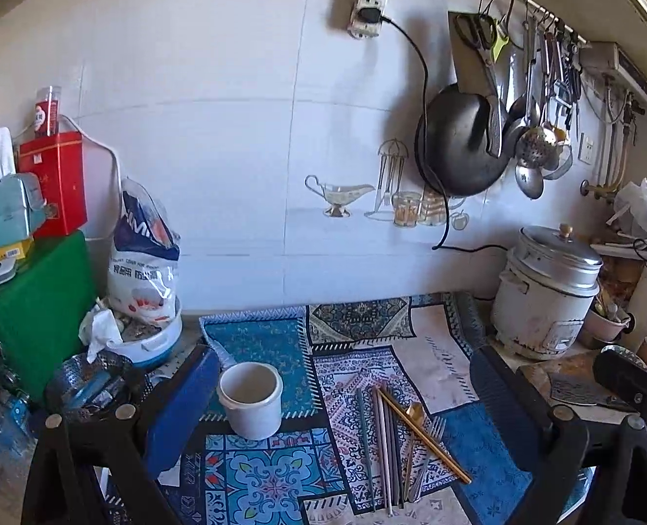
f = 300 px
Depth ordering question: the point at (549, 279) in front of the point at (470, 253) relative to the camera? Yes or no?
yes
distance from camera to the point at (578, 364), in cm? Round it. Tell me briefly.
Around 50cm.
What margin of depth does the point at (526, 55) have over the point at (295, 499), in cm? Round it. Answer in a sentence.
The point at (526, 55) sits 9cm further back.
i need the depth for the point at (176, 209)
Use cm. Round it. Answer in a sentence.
Its depth is about 51cm.
